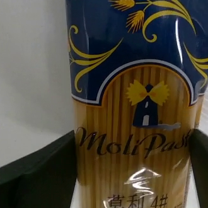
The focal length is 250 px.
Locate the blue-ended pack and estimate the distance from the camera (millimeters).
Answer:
(138, 141), 113 millimeters

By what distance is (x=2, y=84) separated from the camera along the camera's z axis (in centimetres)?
14.0

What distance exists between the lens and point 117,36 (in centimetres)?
9.5

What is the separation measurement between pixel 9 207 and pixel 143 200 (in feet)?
0.237

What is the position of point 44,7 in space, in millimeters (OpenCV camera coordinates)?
(-28, -46, 122)

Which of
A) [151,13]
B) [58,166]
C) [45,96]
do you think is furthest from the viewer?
[45,96]

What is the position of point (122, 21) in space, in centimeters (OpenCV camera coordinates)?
(0.7, -3.1, 9.3)

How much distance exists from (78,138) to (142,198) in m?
0.045

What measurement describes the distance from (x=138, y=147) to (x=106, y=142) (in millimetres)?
15

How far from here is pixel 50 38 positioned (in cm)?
12.8

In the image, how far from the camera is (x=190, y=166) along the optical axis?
0.131m

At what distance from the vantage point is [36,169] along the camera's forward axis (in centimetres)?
9.1

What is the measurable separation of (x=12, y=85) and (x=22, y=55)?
0.018 metres

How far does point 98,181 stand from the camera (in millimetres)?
124

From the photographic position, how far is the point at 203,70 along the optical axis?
105mm

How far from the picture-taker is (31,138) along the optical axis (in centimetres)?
15.3

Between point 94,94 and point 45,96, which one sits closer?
point 94,94

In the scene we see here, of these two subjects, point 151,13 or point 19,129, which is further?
point 19,129
